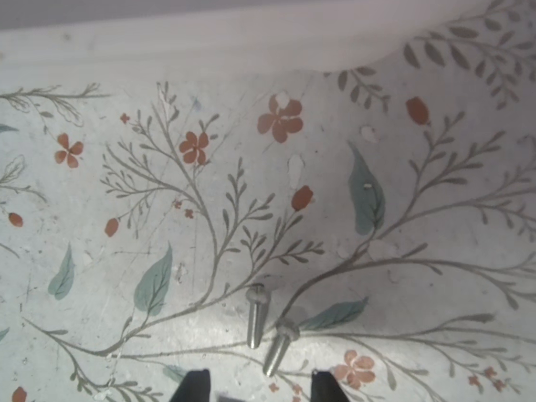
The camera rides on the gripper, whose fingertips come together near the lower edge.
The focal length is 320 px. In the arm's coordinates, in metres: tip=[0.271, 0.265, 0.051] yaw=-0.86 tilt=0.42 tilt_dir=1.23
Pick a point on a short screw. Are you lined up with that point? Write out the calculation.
Short screw: pixel (257, 294)
Spot straight below the gripper: (279, 330)
Error right in the image ≈ -0.009 m
Error up in the image ≈ 0.014 m
Image right, in the arm's axes = (cos(yaw), sin(yaw)) = (cos(-0.86), sin(-0.86)) = (0.652, -0.758)
Image up, in the arm's axes = (-sin(yaw), cos(yaw)) = (0.758, 0.652)
Move = error right × image right + error up × image up = -0.009 × (0.652, -0.758) + 0.014 × (0.758, 0.652) = (0.005, 0.016) m
Target = tip + move = (0.271, 0.265) + (0.005, 0.016) = (0.276, 0.281) m
Length of the move = √(0.005² + 0.016²) = 0.017 m
Lined up (within 0.02 m)? 0.017 < 0.02, so yes
